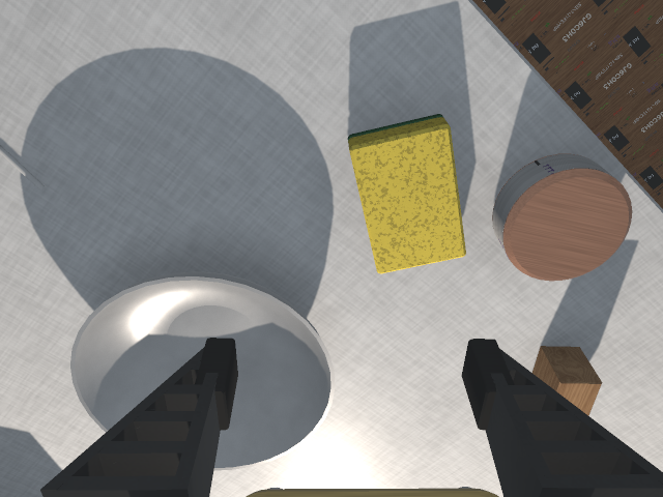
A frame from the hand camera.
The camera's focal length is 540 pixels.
The distance from the fingertips to the point at [469, 329] is 12.4 inches.
The lateral move that lines the hand up with the sponge located at [409, 193] is 1.9 inches right.
To line the gripper up with the bowl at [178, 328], it needs to move 4.8 inches left.
Lining my fingers up with the can takes a sideways move of 5.8 inches right.
